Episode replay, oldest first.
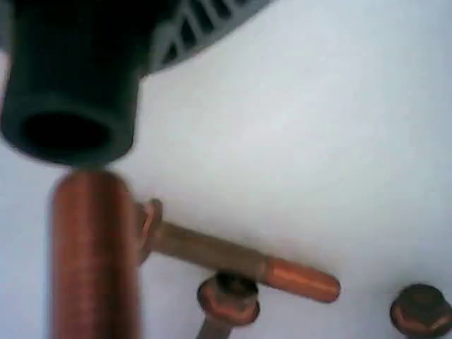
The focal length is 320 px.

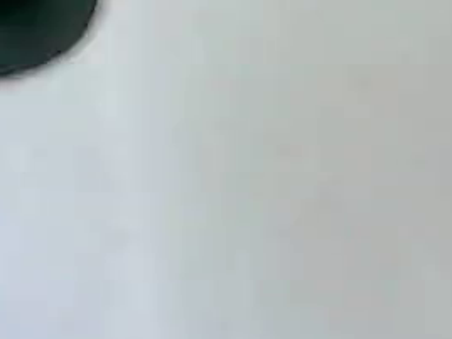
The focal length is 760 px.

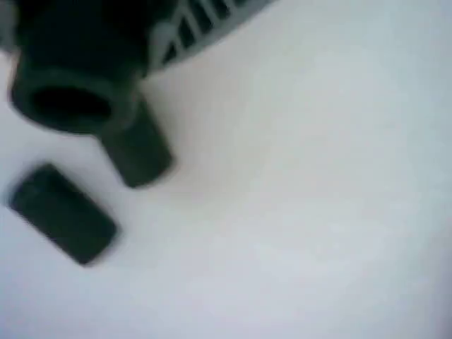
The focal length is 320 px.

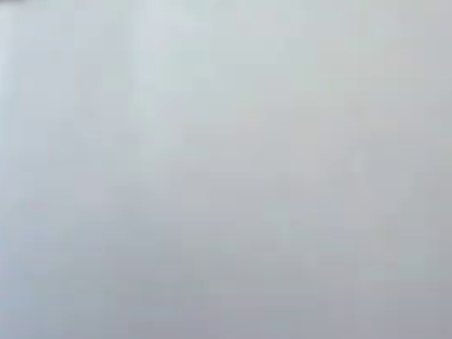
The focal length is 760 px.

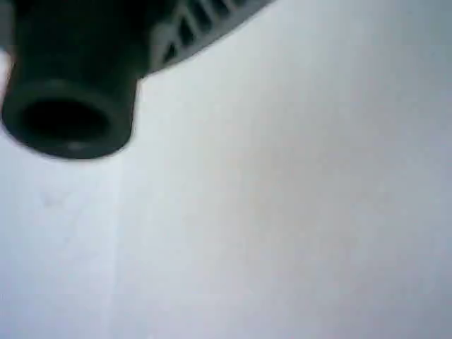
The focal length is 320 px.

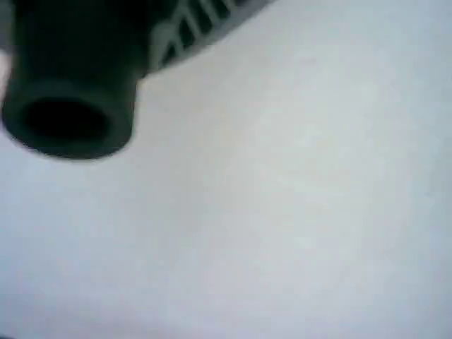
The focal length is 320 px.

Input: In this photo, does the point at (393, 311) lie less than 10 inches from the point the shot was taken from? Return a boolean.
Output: true
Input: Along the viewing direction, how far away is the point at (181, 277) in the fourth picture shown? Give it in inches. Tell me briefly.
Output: Somewhere near 8.8 inches.
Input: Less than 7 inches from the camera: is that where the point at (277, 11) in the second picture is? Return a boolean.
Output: false
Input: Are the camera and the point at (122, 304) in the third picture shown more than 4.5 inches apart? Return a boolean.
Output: true
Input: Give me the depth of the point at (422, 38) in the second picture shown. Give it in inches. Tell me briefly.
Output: Roughly 9.2 inches.
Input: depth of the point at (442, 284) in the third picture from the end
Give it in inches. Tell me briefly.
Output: Maybe 8.4 inches.
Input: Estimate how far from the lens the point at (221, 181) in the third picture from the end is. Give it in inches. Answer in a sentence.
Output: It's roughly 8.4 inches from the lens.
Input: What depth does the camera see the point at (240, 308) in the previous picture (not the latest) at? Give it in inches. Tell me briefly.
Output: Depth: 10.3 inches.
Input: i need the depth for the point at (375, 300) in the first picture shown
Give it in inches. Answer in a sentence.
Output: The camera is 7.1 inches from the point at (375, 300) in the first picture shown.
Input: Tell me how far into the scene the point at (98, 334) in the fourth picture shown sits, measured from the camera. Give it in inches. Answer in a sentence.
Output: It's roughly 9.0 inches from the lens.
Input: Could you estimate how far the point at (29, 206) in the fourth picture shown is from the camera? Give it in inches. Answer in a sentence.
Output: It's about 8.8 inches away.
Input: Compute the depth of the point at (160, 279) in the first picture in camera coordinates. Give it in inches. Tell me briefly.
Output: Somewhere near 7.3 inches.
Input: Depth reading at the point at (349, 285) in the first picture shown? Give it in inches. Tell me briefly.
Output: Roughly 7.3 inches.
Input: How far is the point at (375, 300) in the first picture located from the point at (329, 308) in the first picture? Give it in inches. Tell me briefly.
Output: Around 1.0 inches, point to point.
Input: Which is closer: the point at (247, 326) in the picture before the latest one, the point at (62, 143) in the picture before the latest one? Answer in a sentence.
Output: The point at (62, 143) in the picture before the latest one sits closer.
